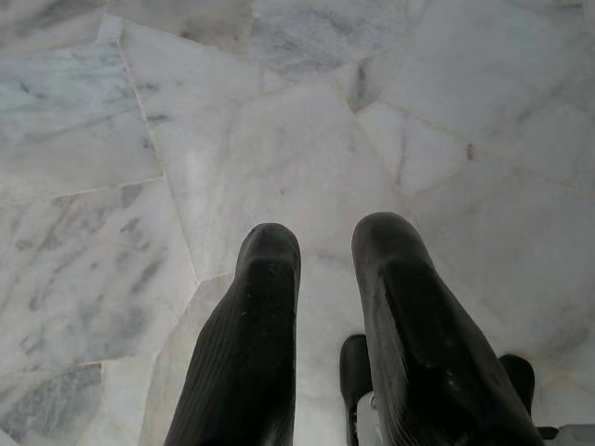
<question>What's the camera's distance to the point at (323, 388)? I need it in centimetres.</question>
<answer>63.0 centimetres.</answer>
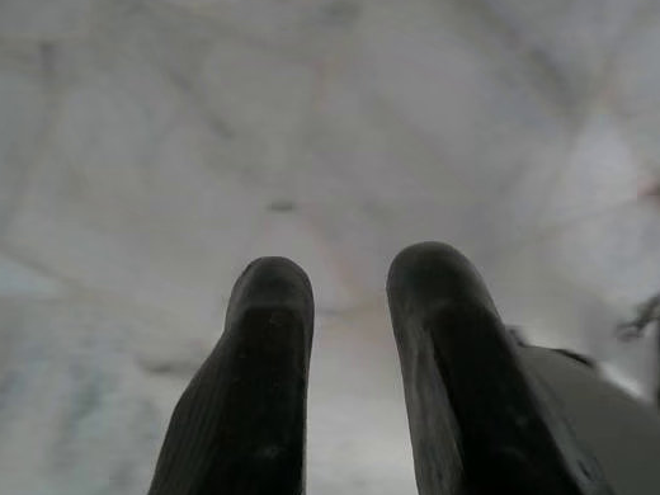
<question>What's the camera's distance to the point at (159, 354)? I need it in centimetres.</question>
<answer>65.1 centimetres.</answer>
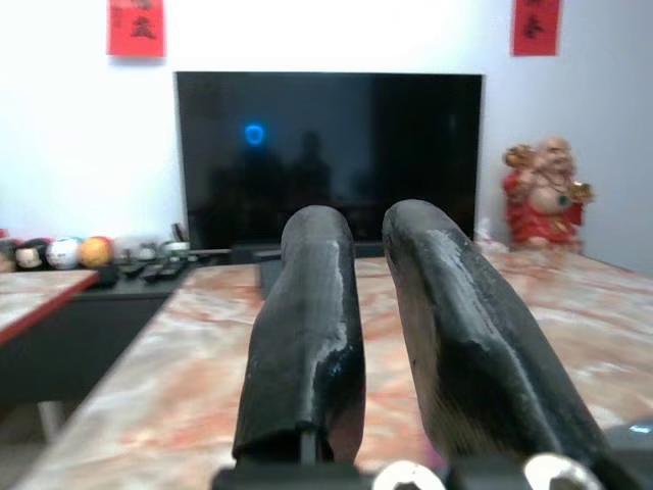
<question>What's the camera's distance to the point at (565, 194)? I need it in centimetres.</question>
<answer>147.8 centimetres.</answer>
